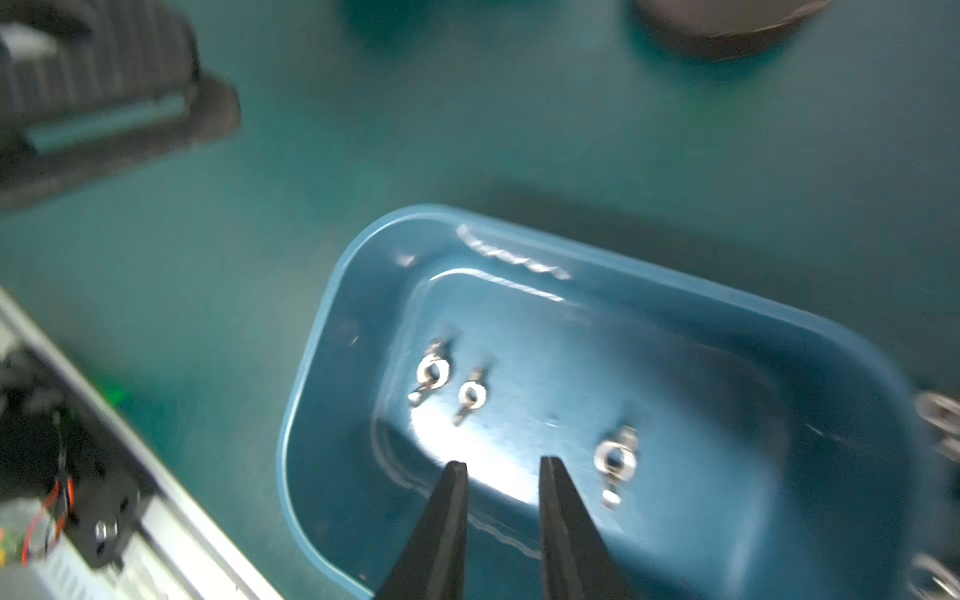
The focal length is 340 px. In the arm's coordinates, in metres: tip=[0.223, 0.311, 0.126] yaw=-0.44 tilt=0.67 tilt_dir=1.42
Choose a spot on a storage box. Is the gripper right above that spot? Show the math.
Storage box: pixel (353, 310)
Spot straight below the gripper: (496, 492)
Offset right in the image ≈ -0.093 m
Offset up in the image ≈ 0.059 m
Image right, in the arm's axes = (cos(yaw), sin(yaw)) = (cos(-0.44), sin(-0.44)) = (0.905, -0.426)
Image up, in the arm's axes = (-sin(yaw), cos(yaw)) = (0.426, 0.905)
Move = offset right × image right + offset up × image up = -0.093 × (0.905, -0.426) + 0.059 × (0.426, 0.905) = (-0.059, 0.093) m
Target = tip + move = (0.223, 0.311) + (-0.059, 0.093) = (0.164, 0.404) m
Distance to move = √((-0.059)² + 0.093²) = 0.110 m
Lined up (within 0.02 m)? 0.110 ≥ 0.02, so no
